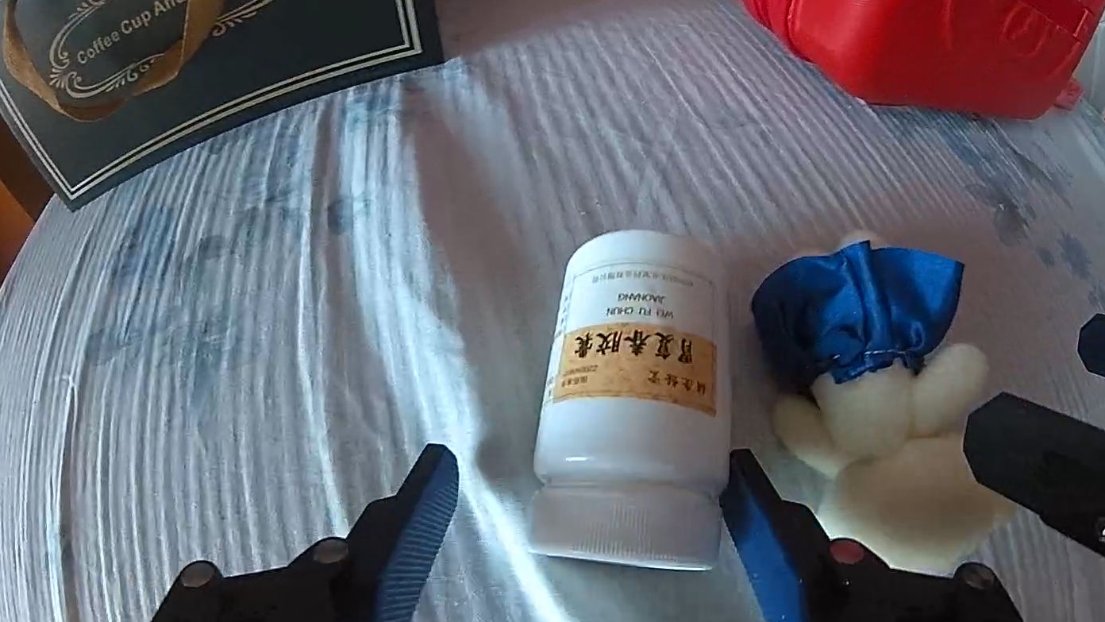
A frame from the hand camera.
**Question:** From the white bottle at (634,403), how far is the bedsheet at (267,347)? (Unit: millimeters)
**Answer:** 130 mm

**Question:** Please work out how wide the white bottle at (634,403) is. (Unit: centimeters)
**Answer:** 4.3 cm

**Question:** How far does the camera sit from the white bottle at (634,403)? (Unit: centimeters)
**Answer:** 10.2 cm

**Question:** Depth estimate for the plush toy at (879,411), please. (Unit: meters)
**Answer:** 0.105 m

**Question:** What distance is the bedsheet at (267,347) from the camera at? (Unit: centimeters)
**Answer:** 14.6 cm

